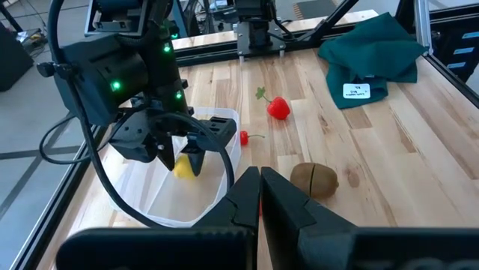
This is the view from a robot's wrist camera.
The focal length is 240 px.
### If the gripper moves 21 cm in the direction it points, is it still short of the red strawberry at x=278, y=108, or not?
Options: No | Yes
Yes

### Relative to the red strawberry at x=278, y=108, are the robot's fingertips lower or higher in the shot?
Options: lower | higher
lower

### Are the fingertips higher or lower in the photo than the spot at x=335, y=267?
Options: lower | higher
higher

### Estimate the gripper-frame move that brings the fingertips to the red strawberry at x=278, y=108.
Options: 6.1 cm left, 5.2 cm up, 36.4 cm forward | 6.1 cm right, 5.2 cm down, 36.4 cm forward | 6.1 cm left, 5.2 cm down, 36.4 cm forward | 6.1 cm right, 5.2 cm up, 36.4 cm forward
6.1 cm right, 5.2 cm down, 36.4 cm forward

